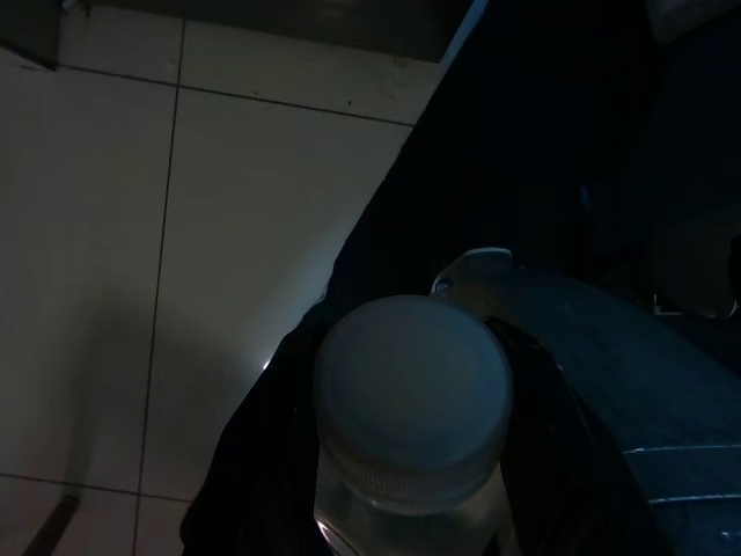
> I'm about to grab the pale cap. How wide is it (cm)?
Roughly 3.4 centimeters.
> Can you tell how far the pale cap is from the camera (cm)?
Roughly 7.8 centimeters.
